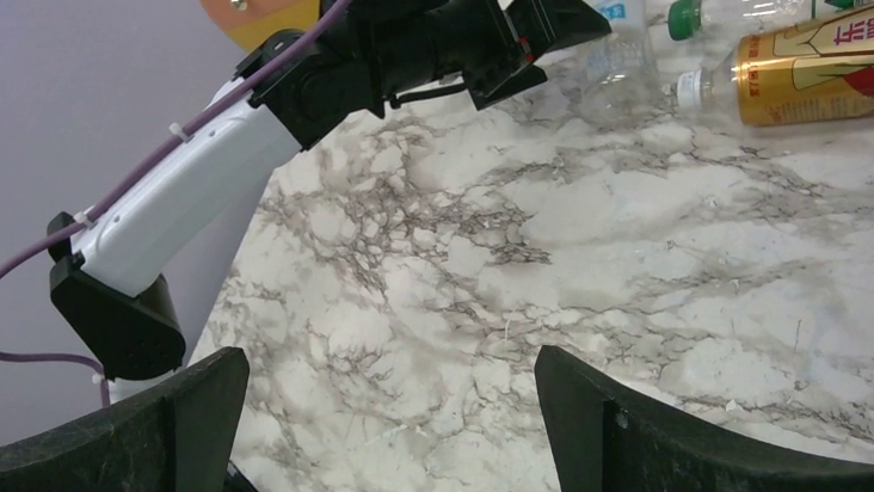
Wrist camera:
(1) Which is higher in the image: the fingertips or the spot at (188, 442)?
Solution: The fingertips.
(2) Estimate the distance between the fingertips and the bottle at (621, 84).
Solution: 16.8 inches.
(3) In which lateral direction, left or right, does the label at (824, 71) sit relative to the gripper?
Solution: Right.
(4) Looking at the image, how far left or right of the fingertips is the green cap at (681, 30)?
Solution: 9.4 inches to the right.
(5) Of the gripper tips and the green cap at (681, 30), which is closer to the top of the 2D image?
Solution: The green cap at (681, 30).
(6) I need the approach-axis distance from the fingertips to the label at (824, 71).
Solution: 9.4 inches.
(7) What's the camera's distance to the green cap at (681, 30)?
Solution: 17.1 inches.
